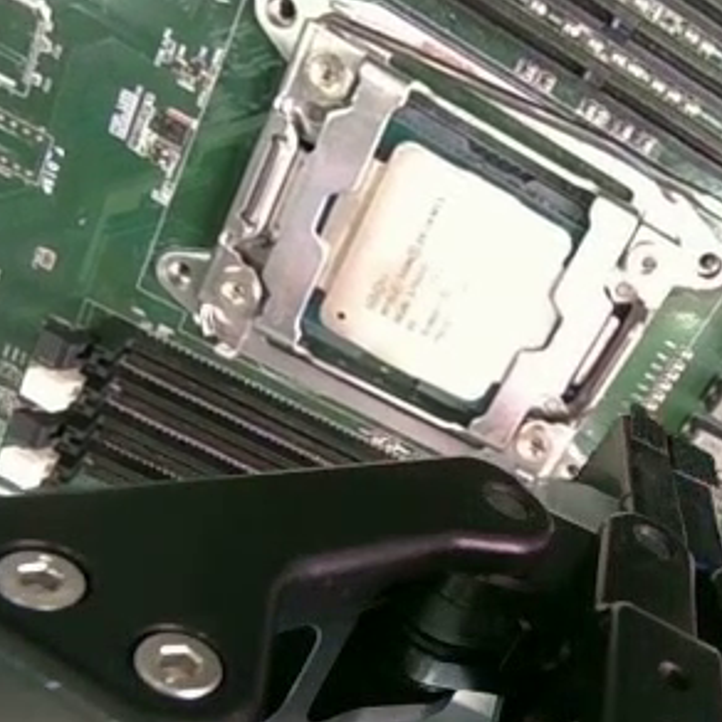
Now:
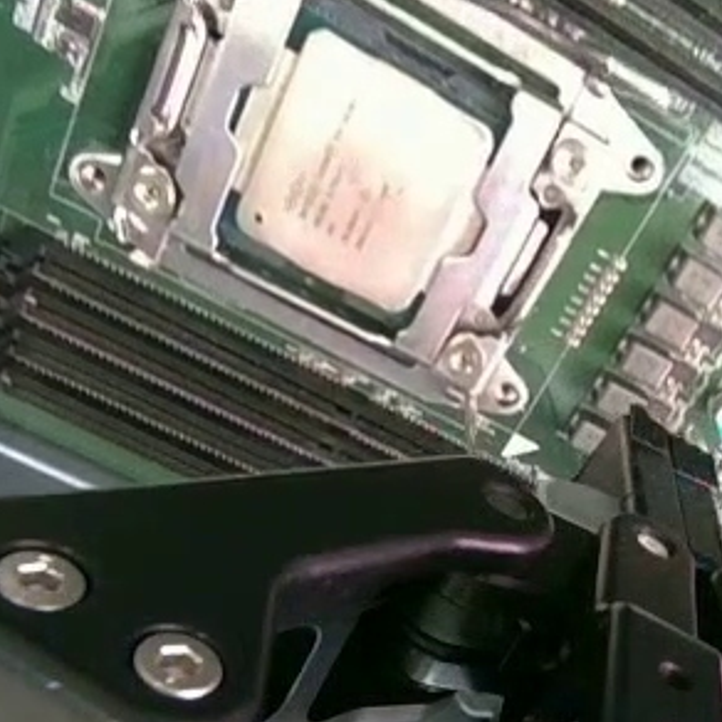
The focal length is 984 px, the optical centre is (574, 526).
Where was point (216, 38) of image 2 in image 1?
[307, 148]
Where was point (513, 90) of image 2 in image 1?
[590, 195]
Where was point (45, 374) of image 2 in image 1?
[126, 456]
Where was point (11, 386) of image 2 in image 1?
[93, 468]
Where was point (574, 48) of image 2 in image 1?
[650, 157]
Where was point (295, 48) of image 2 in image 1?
[383, 158]
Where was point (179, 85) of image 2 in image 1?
[269, 191]
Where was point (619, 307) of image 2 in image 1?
[684, 394]
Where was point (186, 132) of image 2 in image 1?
[274, 234]
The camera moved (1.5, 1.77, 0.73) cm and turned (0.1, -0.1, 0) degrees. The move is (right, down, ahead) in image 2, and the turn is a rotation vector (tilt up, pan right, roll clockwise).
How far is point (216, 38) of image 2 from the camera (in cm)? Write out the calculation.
Same point in image 1: (307, 148)
Lens distortion: small
Without the rotation = (307, 148) rotated by (-0.1, 0.1, 0) degrees = (309, 150)
Shift in y = 150 - 38 = 112 px
Pixels from centre = 150 - 526 = -376 px
Depth = (focal length · move down - pixels from centre · move ahead) / shift = (984 · 1.77 - (-376) · 0.73) / 112 = (1741.68 - (-274.48)) / 112 = 2016.16 / 112 = 18.0 cm
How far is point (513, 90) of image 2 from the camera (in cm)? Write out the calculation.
Same point in image 1: (590, 195)
Lens distortion: small
Without the rotation = (590, 195) rotated by (-0.1, 0.1, 0) degrees = (592, 197)
Shift in y = 197 - 90 = 107 px
Pixels from centre = 197 - 526 = -329 px
Depth = (focal length · move down - pixels from centre · move ahead) / shift = (984 · 1.77 - (-329) · 0.73) / 107 = (1741.68 - (-240.17)) / 107 = 1981.85 / 107 = 18.5 cm
